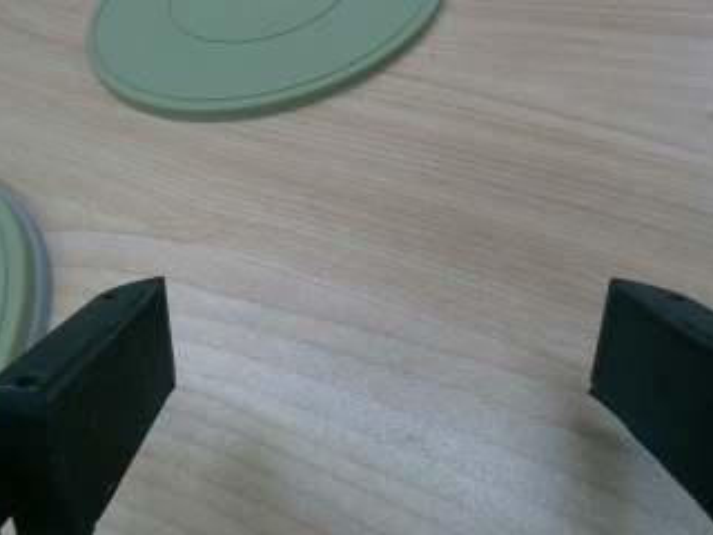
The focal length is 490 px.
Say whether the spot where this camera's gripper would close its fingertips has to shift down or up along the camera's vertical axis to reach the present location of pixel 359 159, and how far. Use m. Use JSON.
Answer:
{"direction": "up", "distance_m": 0.041}

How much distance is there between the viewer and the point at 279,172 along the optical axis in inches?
6.18

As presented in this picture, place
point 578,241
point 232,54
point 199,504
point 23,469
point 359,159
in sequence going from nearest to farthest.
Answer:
1. point 23,469
2. point 199,504
3. point 578,241
4. point 359,159
5. point 232,54

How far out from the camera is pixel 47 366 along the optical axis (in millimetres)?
60

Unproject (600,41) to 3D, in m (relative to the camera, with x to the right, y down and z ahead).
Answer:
(0.085, -0.079, 0.172)

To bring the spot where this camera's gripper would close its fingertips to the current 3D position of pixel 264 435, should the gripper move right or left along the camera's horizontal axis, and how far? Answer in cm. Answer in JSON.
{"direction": "left", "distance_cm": 2.7}

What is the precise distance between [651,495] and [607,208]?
0.239 ft

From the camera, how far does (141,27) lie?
0.691 ft

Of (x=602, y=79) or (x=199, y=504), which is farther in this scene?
(x=602, y=79)

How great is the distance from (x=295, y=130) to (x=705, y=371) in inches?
5.33

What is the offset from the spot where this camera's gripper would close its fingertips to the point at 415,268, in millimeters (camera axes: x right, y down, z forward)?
(11, -6, 20)

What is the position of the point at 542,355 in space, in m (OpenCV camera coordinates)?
(0.044, 0.021, 0.117)

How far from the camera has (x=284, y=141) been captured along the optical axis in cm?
16.4

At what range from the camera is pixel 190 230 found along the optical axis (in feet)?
0.488

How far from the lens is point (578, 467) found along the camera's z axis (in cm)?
10.4

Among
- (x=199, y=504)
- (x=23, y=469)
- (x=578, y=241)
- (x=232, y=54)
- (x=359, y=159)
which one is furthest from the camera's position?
(x=232, y=54)

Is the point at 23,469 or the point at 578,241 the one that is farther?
the point at 578,241

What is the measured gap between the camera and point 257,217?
0.148 meters

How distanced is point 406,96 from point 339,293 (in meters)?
0.079

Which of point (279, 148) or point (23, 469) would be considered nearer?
point (23, 469)

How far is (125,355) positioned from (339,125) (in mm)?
114

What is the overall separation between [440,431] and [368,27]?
154 millimetres

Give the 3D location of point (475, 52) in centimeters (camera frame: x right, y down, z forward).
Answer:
(4.3, -7.8, 17.6)

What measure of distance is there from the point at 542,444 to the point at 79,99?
205 mm

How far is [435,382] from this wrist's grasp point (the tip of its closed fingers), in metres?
0.025

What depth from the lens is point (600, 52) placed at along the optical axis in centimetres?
16.8

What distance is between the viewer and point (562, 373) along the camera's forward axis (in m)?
0.114
